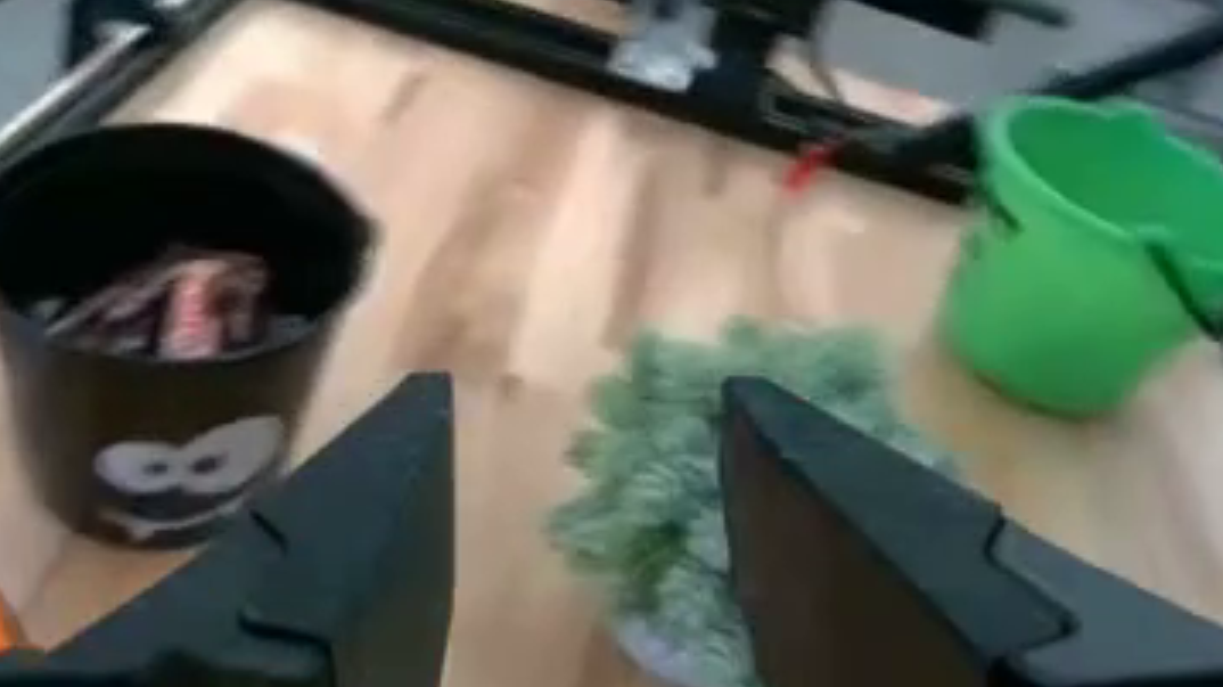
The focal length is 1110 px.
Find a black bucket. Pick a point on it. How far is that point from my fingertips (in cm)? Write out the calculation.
Where the fingertips would meet: pixel (594, 424), depth ~ 11.0 cm
Black bucket: pixel (152, 435), depth ~ 37.8 cm
Ahead = object depth - fingertip depth = 37.8 - 11.0 = 26.8 cm
Right of the fingertips ~ -12.6 cm
Down from the fingertips ~ 5.1 cm
Straight-line distance = sqrt(ahead**2 + right**2 + down**2) = sqrt(26.8**2 + (-12.6)**2 + 5.1**2) = 30.1 cm
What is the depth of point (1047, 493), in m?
0.572
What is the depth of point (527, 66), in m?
0.833
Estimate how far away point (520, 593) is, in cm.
45.2
